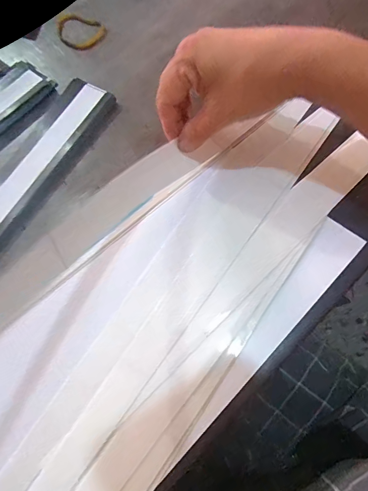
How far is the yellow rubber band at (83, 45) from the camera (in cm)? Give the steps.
Edge pixels: (57, 32), (107, 32)
True size ≈ 5.3 cm
Size in the image = 107 - 57 = 50 px
Focal length ≈ 370 px
Depth = focal length × true size / size in the image = 370 × 5.3 / 50 = 39.2 cm
